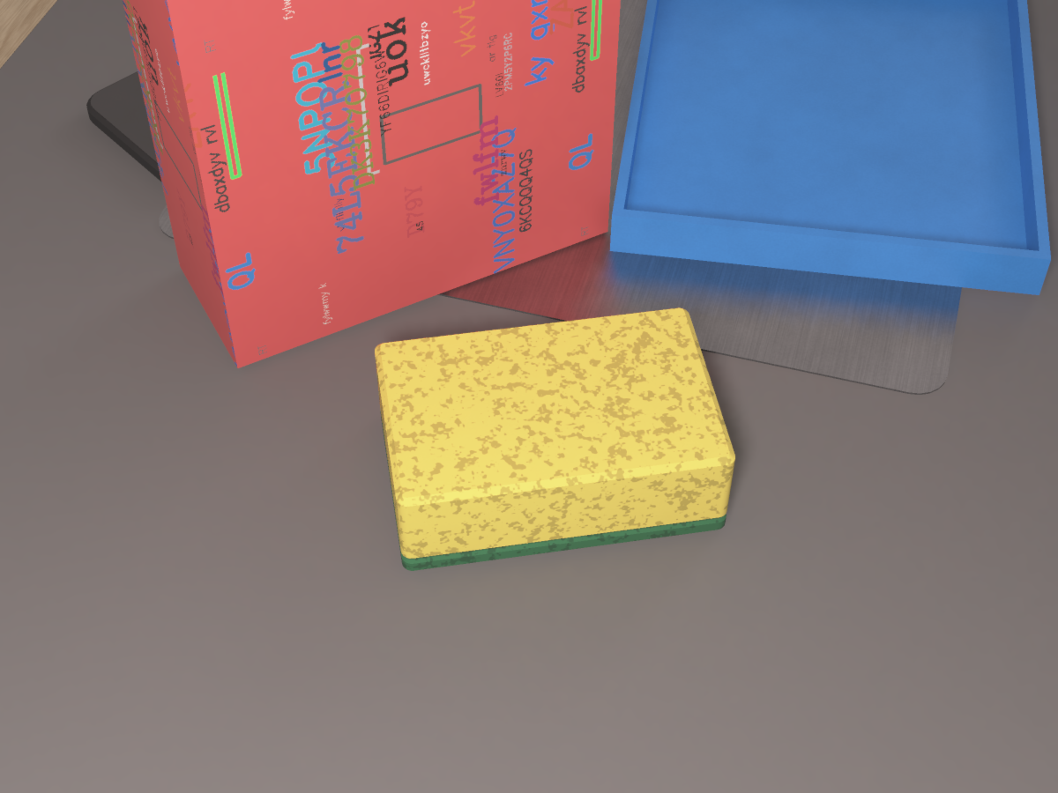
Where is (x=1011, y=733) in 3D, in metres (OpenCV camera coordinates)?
(0.149, 0.104, 0.506)

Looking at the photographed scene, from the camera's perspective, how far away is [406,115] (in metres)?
0.559

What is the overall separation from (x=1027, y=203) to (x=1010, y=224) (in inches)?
0.42

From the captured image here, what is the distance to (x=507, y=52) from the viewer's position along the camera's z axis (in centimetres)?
56.1

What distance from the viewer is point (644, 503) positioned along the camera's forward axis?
538 millimetres

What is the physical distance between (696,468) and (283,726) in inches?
6.04

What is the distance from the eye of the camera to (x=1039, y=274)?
2.043ft

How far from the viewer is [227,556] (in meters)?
0.549

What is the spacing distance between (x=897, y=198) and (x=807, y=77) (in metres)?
0.084

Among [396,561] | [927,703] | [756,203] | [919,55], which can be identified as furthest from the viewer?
[919,55]

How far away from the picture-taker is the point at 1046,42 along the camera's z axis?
0.738 metres

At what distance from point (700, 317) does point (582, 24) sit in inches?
4.79

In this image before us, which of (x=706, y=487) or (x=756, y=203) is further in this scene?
(x=756, y=203)

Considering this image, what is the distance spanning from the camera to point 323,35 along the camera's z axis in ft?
1.701

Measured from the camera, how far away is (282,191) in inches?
21.84

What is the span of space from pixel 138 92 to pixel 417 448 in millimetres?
256

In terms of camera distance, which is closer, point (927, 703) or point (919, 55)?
point (927, 703)

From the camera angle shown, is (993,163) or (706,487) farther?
(993,163)

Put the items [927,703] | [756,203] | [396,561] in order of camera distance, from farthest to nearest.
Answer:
1. [756,203]
2. [396,561]
3. [927,703]

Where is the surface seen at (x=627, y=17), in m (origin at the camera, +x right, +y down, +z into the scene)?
(0.045, -0.173, 0.748)

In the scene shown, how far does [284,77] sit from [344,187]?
0.055 metres

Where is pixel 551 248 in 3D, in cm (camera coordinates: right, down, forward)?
(0.9, -5.8, 64.2)

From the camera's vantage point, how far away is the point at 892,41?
73.1 centimetres
